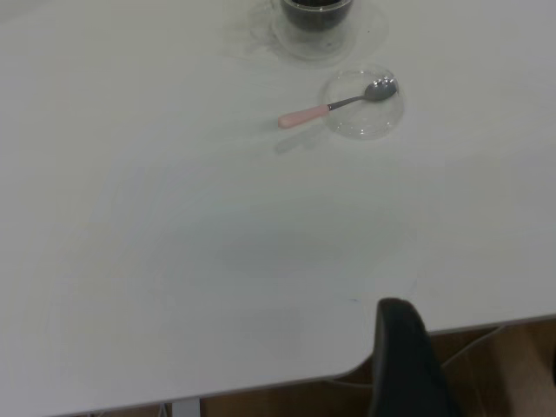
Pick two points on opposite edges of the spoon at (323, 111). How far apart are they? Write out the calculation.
Real size: about 13.2 cm
Endpoints: (282, 127), (395, 84)
Size in pixels = sqrt((395 - 282)^2 + (127 - 84)^2) = 121 px
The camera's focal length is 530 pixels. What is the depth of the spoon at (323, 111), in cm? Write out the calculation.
Distance = focal length * real size / size in pixels = 530 * 13.2 / 121 = 57.8 cm
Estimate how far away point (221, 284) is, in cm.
47.9
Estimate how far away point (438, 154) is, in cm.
53.3
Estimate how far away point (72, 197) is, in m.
0.520
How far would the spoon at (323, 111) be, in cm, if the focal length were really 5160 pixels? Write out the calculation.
Distance = focal length * real size / size in pixels = 5160 * 13.2 / 121 = 562.9 cm
